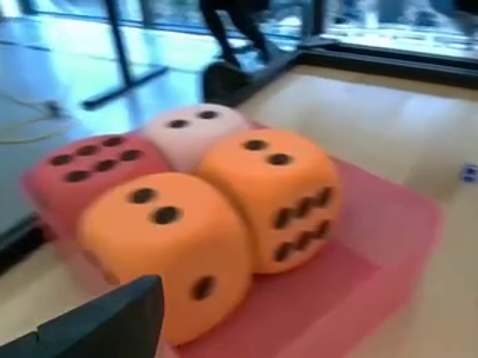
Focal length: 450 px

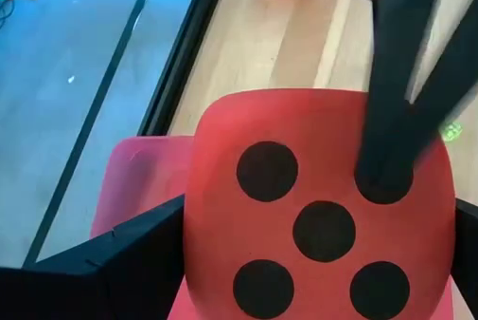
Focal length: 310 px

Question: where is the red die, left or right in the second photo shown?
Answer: right

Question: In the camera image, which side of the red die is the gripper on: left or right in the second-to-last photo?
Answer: right

